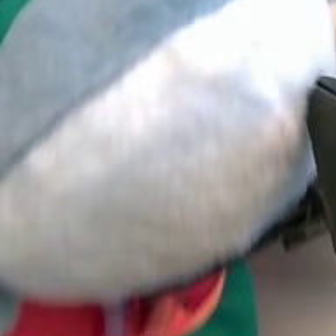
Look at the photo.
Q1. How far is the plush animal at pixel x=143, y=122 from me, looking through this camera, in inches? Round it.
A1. It's roughly 4 inches from the lens.

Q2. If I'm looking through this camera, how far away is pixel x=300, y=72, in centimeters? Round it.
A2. Somewhere near 12 centimeters.

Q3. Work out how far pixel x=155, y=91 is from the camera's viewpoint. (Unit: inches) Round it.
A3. I'd estimate 4 inches.

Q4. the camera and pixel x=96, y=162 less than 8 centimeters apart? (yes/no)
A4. No

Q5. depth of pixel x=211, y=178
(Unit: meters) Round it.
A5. Looks like 0.12 meters.

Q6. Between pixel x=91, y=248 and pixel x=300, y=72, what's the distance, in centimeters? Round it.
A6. Estimated: 5 centimeters.

